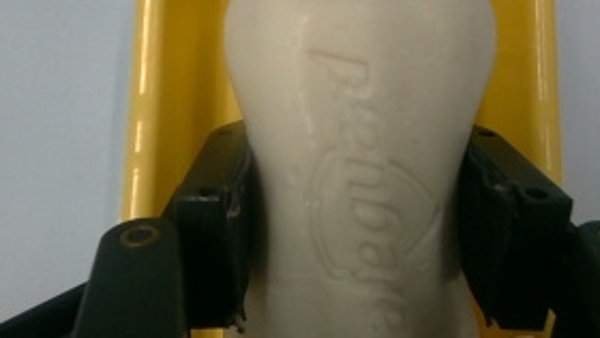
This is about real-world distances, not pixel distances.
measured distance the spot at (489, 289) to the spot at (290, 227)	3.2 centimeters
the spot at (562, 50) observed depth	14.0 centimeters
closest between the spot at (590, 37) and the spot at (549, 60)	The spot at (549, 60)
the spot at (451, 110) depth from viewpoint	6.9 centimeters
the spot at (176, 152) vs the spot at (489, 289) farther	The spot at (176, 152)
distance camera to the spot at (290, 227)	7.2 centimeters
